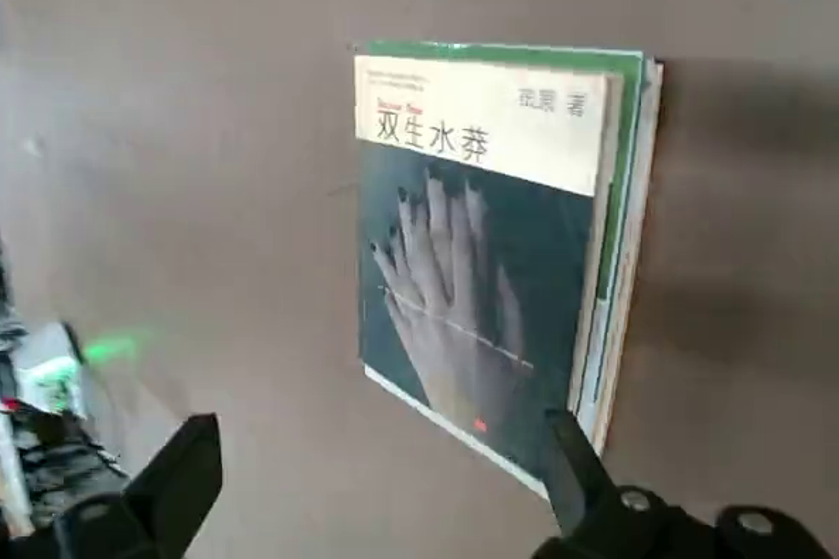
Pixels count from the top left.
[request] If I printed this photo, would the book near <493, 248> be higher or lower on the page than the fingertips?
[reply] higher
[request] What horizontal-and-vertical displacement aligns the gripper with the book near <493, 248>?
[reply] 1.9 inches right and 1.0 inches up
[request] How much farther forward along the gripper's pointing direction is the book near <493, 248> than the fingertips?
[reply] roughly 5.2 inches
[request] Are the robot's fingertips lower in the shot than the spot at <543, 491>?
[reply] no
